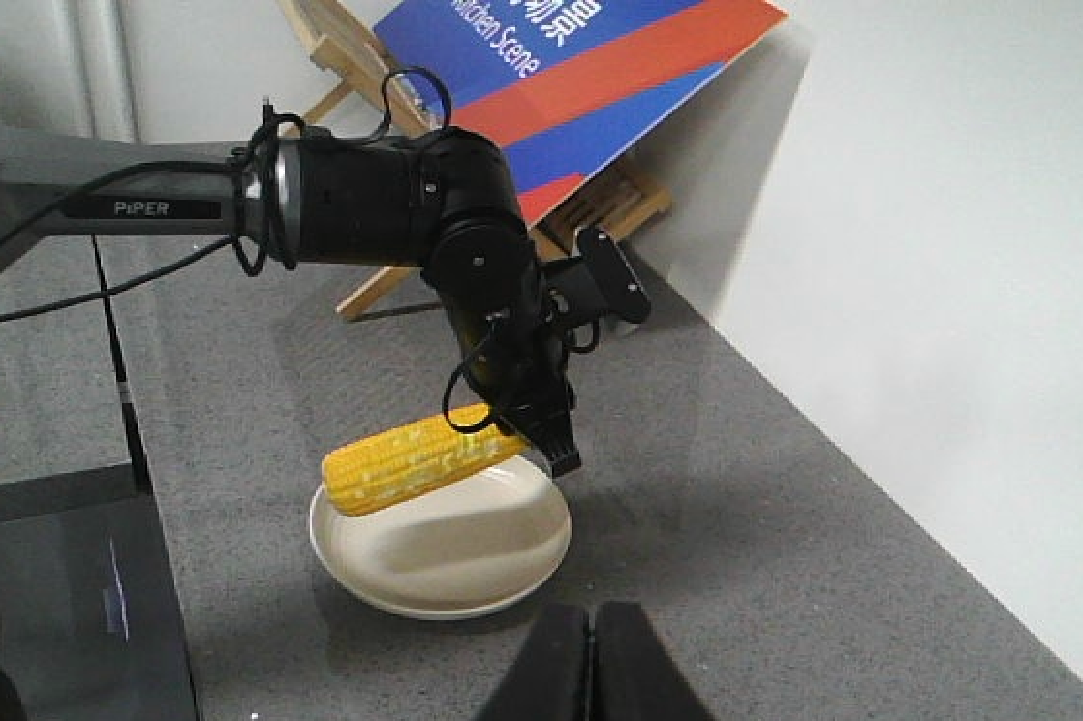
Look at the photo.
Is the yellow corn cob too wide to fit between gripper fingers that open to 0.1 metres? (yes/no)
Answer:
no
Camera directions only: what left/right, up/down and forward/back move takes the yellow corn cob at (x=421, y=456) to the cream plate at (x=464, y=551)? (Unit: m)
Answer:
right: 0.015 metres, down: 0.074 metres and forward: 0.090 metres
